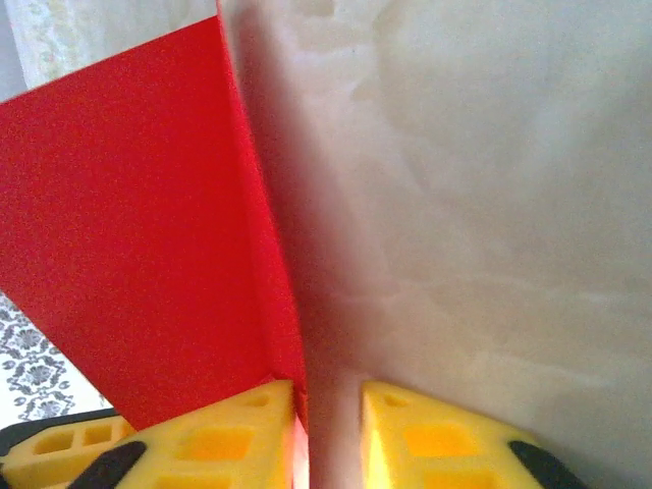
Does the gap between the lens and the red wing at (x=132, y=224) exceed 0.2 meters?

nope

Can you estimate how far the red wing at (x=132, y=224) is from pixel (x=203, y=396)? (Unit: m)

0.055

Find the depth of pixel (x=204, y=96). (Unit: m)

0.105

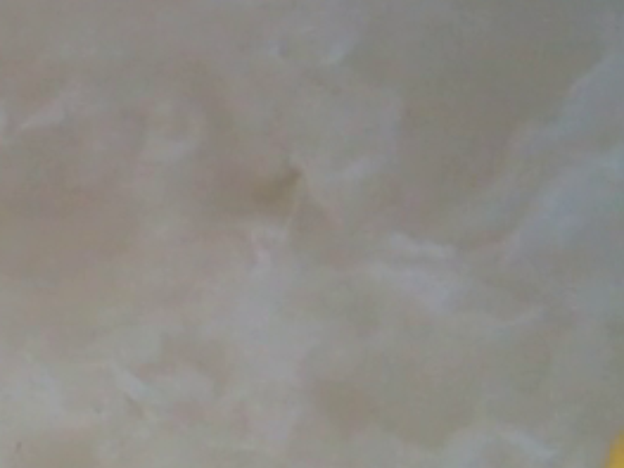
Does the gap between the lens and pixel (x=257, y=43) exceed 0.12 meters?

yep

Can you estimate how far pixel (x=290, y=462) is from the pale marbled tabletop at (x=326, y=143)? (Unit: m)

0.067

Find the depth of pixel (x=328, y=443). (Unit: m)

0.200

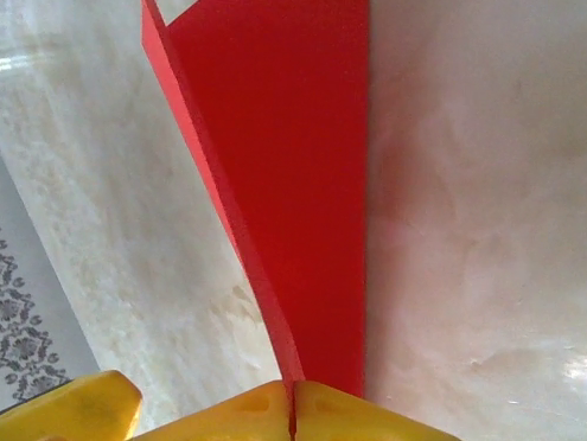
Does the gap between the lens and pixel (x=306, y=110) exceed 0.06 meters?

yep

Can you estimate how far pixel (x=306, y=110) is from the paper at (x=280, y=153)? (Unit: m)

0.016

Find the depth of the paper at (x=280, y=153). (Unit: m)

0.141

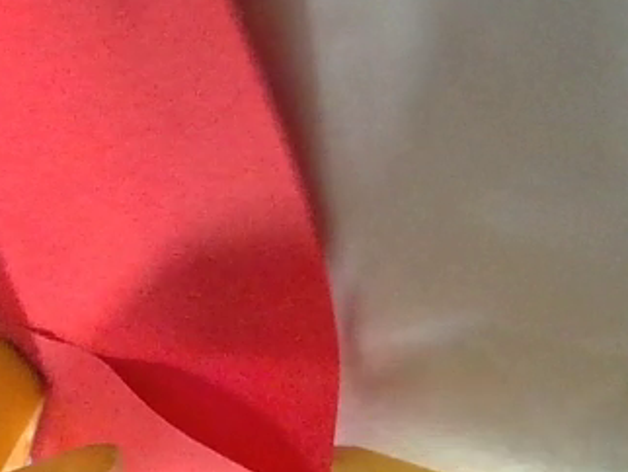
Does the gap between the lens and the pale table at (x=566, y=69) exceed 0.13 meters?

nope

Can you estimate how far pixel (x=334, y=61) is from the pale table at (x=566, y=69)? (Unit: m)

0.019

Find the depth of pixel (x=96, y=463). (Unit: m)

0.082

